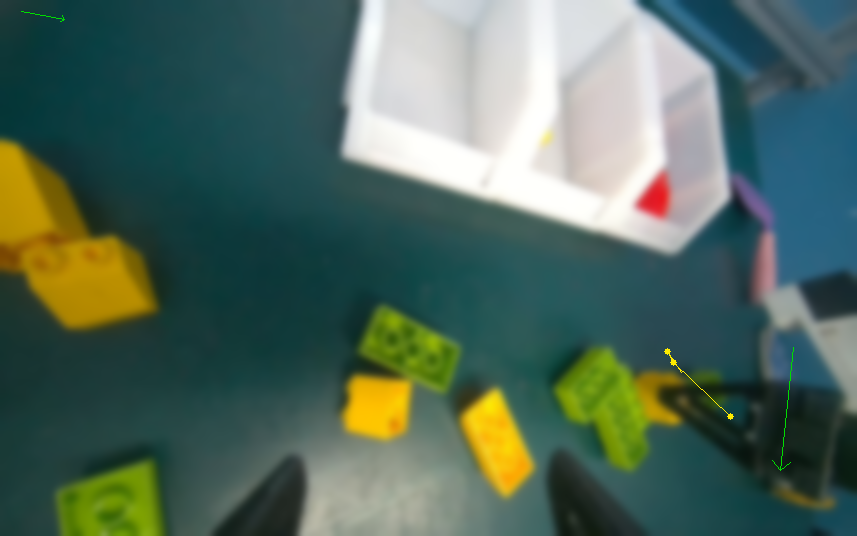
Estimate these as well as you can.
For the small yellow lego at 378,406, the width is 0.042 metres.
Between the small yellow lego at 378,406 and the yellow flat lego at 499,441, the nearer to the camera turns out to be the small yellow lego.
